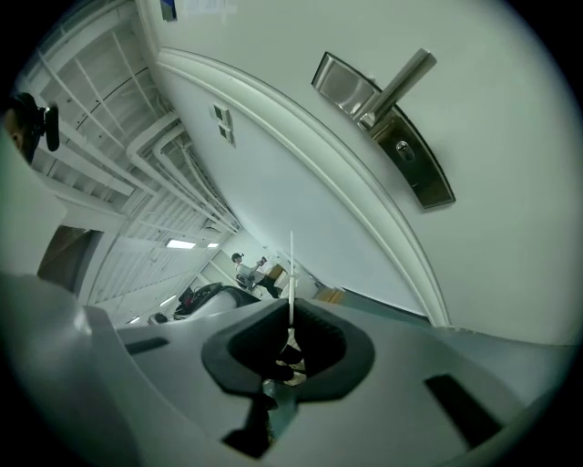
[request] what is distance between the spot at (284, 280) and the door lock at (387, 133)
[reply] 9.7 ft
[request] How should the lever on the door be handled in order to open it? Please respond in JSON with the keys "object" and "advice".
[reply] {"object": "door lever", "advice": "Grip the lever firmly, turn it gently without forcing it, and then move the door slowly."}
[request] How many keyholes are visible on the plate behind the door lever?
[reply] One keyhole
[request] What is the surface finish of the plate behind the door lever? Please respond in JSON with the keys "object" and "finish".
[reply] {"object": "plate behind the door lever", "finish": "smooth, shiny and reflective"}
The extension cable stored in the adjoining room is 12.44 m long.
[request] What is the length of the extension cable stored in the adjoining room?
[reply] The extension cable is 12.44 m long.
